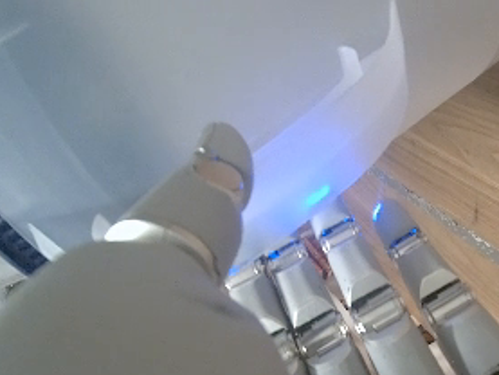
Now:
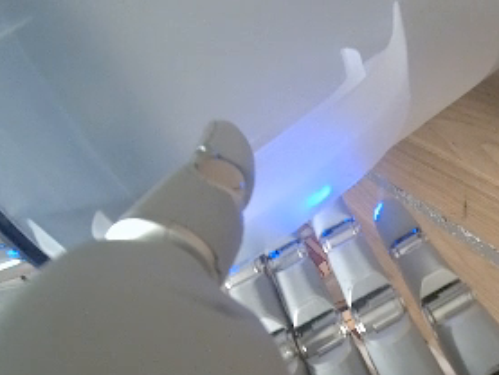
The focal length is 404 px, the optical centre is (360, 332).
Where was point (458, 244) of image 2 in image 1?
[468, 248]
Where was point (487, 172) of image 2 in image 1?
[498, 180]
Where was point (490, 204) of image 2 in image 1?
out of view
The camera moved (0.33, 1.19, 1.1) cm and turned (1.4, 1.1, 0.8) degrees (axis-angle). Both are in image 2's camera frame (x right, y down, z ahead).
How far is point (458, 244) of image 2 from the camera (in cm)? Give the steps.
Same point in image 1: (468, 248)
Lens distortion: small, but non-square pixels can throw off triangulation
Depth by eye ≈ 44.6 cm
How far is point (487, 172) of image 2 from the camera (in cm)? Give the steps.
Same point in image 1: (498, 180)
Lens distortion: small, but non-square pixels can throw off triangulation
Depth by eye ≈ 34.9 cm
